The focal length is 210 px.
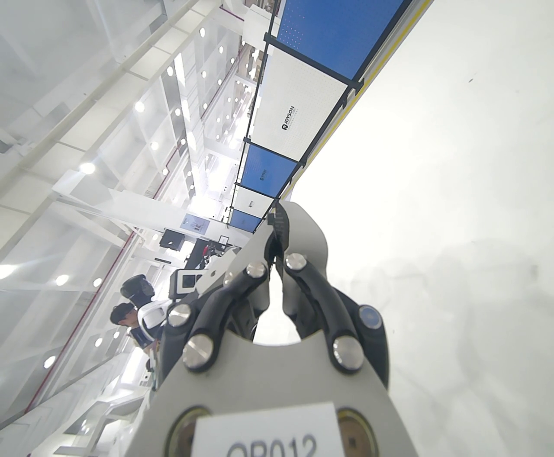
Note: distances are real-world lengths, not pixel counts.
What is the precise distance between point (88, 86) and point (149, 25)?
263.0 centimetres

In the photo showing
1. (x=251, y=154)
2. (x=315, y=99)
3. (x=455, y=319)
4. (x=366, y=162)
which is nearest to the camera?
(x=455, y=319)

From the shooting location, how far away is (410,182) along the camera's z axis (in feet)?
0.685

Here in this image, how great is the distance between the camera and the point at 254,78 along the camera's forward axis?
720.5 cm

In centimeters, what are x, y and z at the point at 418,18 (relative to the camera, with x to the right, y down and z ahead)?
(99.7, -144.3, 139.6)

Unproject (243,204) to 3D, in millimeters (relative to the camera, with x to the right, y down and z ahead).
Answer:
(-814, -327, 4472)

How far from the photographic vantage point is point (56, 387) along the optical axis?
5018 millimetres

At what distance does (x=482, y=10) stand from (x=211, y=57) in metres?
9.241

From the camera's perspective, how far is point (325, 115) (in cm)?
240.7

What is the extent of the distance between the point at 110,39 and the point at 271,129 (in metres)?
5.740

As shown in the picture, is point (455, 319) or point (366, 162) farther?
point (366, 162)

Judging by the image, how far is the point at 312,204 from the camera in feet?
1.540

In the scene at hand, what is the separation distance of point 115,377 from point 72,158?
6462 mm

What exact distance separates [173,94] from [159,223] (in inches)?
176.80

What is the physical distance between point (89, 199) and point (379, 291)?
6.674 m

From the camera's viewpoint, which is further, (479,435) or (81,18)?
(81,18)

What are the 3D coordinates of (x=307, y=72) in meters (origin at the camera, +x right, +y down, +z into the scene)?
(0.288, -1.545, 2.041)

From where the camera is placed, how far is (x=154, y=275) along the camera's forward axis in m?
6.384

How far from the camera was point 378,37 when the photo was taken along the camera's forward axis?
5.600 ft

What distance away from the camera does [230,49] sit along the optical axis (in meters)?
7.226

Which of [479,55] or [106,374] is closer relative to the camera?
[479,55]

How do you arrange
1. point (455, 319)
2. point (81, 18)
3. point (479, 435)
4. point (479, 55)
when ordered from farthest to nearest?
point (81, 18) > point (479, 55) > point (455, 319) > point (479, 435)

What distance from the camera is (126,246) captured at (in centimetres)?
621.1
